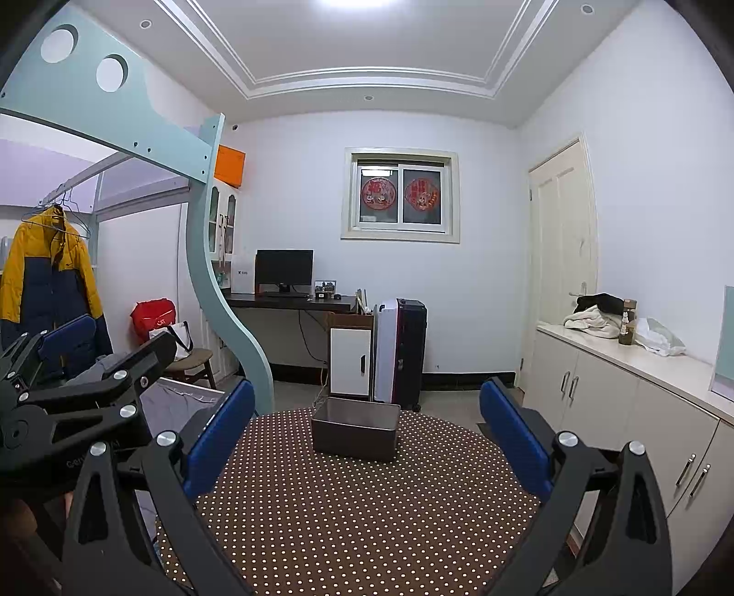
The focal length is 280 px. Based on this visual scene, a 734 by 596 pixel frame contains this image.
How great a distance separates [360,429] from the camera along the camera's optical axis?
417 mm

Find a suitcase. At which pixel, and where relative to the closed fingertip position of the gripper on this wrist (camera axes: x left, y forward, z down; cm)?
(399, 353), offset (-22.3, 175.0, 32.5)

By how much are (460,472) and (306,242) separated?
2.243 m

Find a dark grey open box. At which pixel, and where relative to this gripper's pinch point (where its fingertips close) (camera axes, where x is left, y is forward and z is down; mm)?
(354, 429), offset (19, 290, 169)

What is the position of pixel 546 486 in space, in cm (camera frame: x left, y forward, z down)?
(-5.7, 6.1, 5.9)

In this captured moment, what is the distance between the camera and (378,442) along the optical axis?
414 millimetres

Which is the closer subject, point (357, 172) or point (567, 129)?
point (567, 129)

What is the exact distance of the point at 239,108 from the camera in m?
2.042

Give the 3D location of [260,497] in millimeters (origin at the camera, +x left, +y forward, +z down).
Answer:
(147, 304, 275)

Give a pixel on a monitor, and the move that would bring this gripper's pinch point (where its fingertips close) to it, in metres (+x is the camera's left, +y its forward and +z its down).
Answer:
(285, 271), offset (0.676, 2.163, -0.274)

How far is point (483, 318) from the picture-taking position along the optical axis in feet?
7.752

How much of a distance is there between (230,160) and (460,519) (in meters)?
2.650

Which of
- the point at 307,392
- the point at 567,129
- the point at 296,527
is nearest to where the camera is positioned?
the point at 296,527

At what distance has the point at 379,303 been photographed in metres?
2.387

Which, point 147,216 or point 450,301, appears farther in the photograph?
point 450,301

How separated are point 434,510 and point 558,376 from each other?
3.576 ft

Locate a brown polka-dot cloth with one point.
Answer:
[358, 504]

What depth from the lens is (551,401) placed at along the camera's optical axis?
1.075 metres

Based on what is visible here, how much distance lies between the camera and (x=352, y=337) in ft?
5.896

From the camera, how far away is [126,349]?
1307 mm

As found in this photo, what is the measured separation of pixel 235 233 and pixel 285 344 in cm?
113.0
